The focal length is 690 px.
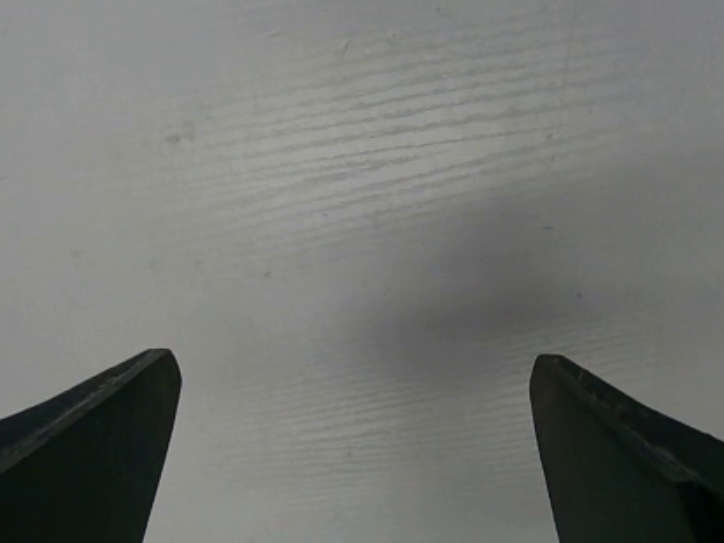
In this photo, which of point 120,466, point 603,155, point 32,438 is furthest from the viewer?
point 603,155

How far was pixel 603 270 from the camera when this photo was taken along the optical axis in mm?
237

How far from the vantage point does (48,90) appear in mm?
260

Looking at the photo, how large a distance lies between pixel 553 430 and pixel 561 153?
0.422ft

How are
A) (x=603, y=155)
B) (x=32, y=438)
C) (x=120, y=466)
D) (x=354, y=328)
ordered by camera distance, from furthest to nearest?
(x=354, y=328) → (x=603, y=155) → (x=120, y=466) → (x=32, y=438)

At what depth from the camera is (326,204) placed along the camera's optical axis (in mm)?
249

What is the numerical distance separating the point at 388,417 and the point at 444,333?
0.039 m

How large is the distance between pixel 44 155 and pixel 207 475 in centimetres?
13.8

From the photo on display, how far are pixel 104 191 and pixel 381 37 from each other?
0.118m

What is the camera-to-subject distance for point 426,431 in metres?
0.254

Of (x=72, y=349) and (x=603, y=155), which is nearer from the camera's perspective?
(x=603, y=155)

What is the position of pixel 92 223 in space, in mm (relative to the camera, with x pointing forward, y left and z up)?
(264, 103, 18)

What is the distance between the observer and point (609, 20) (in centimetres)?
22.8

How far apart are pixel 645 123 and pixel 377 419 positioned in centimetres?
14.1

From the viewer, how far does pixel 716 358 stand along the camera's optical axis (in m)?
0.235

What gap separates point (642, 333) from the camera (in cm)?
23.8

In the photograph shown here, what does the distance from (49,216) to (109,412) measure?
17.5 cm

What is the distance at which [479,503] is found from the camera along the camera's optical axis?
0.833 feet

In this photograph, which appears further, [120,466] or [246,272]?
[246,272]

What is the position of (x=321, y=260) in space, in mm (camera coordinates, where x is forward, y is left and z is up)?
(252, 15, 4)

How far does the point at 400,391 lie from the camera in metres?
0.253

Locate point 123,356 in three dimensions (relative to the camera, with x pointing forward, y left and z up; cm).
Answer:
(26.8, 9.3, -3.3)
